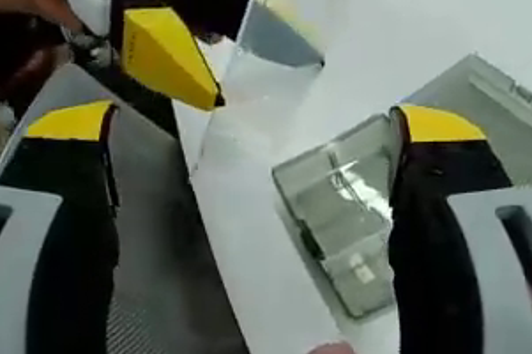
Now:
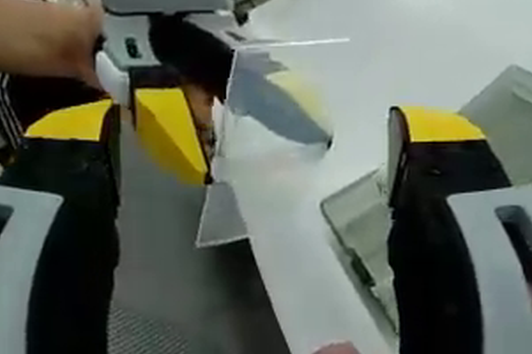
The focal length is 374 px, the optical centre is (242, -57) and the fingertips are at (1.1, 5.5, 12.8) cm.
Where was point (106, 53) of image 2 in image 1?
out of view
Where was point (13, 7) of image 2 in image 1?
out of view
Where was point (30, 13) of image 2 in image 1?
out of view
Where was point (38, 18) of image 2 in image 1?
out of view
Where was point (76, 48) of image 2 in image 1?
out of view
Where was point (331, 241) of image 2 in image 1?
[280, 211]
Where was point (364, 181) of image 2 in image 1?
[315, 152]
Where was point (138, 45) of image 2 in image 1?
out of view
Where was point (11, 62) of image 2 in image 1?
out of view
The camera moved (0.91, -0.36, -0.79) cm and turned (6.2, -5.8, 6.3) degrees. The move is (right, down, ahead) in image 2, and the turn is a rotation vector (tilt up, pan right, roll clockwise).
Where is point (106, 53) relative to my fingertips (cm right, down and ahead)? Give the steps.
In image 1: out of view, so can't triangulate
Depth by eye ≈ 17.4 cm
Right of the camera ≈ -6.9 cm
Down from the camera ≈ 5.6 cm
From the fingertips = (right, down, depth) - fingertips = (-6.9, 5.6, 17.4) - (1.1, 5.5, 12.8) = (-8.0, 0.1, 4.6) cm
If I closed now, would that point be between the fingertips? no
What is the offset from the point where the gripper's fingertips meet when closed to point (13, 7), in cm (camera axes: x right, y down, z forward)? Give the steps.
In image 1: out of view, so can't triangulate
Depth by eye ≈ 28.3 cm
Right of the camera ≈ -20.4 cm
Down from the camera ≈ 5.8 cm
From the fingertips = (right, down, depth) - fingertips = (-20.4, 5.8, 28.3) - (1.1, 5.5, 12.8) = (-21.5, 0.3, 15.5) cm
If I closed now, would that point be between the fingertips? no
